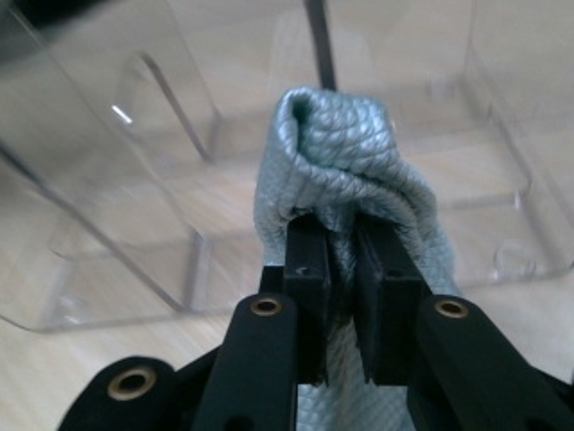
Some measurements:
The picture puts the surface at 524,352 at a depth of 0.136 meters.
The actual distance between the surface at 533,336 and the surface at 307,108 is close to 0.121 meters.
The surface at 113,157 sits 0.269 meters from the camera.
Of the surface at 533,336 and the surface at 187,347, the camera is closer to the surface at 533,336.
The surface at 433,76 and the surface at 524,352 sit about 0.181 meters from each other.
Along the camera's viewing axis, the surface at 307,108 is 0.088 meters out.
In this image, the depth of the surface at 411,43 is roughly 0.280 meters.
